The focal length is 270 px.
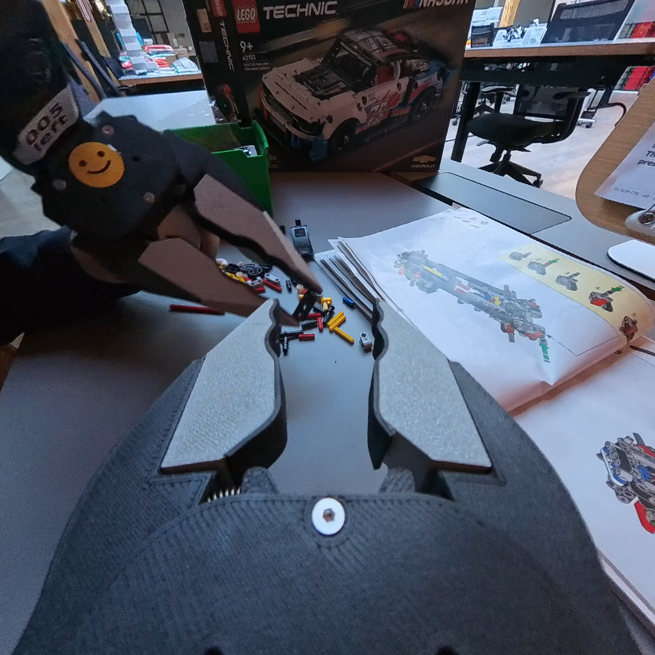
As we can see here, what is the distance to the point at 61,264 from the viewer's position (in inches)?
9.89

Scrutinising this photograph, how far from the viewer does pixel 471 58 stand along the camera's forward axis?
5.367 ft

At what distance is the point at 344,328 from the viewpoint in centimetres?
26.9

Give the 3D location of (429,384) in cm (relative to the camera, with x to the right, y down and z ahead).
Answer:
(3.1, 1.7, 8.4)

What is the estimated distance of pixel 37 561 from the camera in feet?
0.50

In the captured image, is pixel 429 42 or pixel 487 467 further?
pixel 429 42

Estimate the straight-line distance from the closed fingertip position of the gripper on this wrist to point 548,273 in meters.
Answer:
0.24

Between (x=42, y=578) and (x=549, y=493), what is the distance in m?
0.24

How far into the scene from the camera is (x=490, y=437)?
2.69 inches

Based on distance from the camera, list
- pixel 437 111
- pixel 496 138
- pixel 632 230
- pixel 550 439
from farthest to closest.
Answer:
pixel 496 138 → pixel 437 111 → pixel 632 230 → pixel 550 439

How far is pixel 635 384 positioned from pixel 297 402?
25.3 centimetres

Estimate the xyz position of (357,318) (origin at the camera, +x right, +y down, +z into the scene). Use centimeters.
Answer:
(3.0, -0.9, 27.7)

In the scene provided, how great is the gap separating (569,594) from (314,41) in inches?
26.29

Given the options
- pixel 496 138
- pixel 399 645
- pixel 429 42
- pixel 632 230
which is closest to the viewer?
pixel 399 645

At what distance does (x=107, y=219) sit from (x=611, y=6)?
9.374ft

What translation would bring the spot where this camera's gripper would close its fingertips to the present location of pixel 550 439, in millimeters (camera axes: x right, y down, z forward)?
(147, 88, 28)

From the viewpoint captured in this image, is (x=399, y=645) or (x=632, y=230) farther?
(x=632, y=230)

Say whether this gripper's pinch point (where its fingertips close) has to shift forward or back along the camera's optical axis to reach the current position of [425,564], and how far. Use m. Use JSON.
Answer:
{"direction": "back", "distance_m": 0.109}

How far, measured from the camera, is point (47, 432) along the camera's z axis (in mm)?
207

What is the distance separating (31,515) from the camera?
0.17 metres

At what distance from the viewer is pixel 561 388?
8.11 inches

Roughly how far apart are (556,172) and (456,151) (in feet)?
3.33

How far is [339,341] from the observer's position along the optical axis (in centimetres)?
25.7

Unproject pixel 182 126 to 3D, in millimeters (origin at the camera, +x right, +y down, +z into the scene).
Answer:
(-266, -368, 503)

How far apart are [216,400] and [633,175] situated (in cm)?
39.3

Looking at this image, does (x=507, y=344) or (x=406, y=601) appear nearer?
(x=406, y=601)

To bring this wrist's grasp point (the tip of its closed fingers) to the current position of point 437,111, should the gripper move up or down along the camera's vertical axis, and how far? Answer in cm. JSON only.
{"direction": "up", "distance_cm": 38.0}
